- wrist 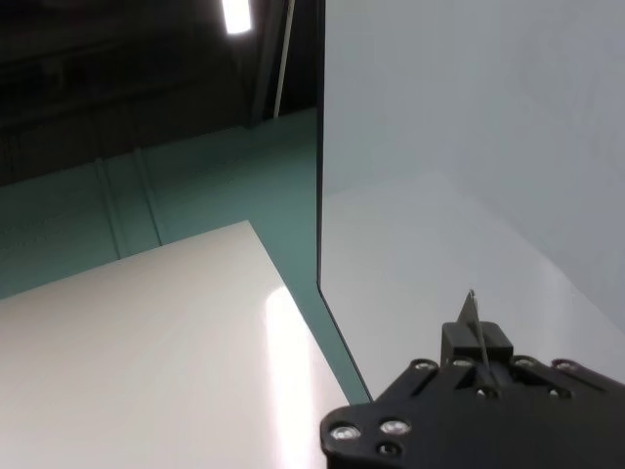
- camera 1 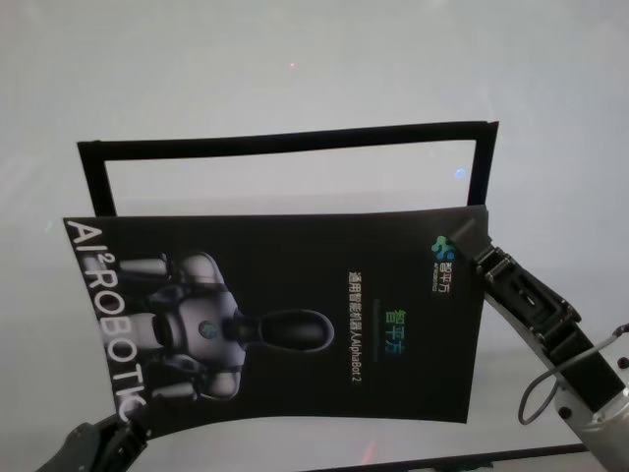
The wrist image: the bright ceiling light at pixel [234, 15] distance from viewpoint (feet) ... 5.7
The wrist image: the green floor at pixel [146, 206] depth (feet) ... 6.7
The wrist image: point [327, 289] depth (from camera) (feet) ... 3.2
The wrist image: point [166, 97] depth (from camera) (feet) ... 7.4
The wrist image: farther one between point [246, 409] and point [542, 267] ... point [246, 409]
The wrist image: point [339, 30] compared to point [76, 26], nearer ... point [339, 30]
